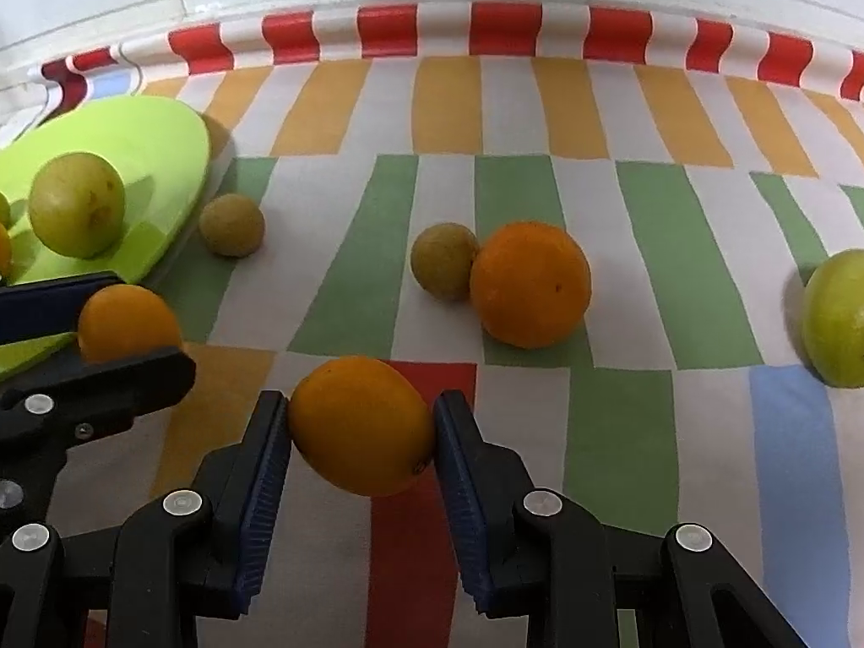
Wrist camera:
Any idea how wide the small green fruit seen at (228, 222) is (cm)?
Looks like 2.9cm.

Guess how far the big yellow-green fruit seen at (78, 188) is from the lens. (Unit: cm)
The big yellow-green fruit seen at (78, 188) sits about 20.4cm away.

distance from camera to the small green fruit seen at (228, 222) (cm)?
20.7cm from the camera.

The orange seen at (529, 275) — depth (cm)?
I'd say 15.1cm.

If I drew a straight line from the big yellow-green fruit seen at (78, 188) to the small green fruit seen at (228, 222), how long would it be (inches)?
Around 2.8in, point to point.

